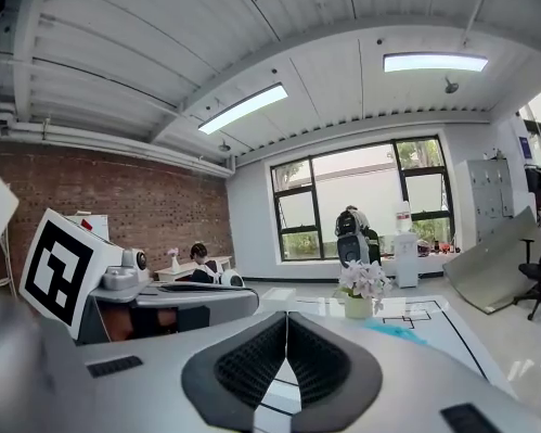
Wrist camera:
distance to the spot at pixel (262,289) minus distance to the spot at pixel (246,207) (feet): -2.4
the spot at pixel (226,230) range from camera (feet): 12.6
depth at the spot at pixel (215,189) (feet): 12.3
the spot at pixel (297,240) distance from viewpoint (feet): 11.4
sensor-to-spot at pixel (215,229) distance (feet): 11.7
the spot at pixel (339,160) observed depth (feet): 10.2
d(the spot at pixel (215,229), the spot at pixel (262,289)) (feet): 5.4
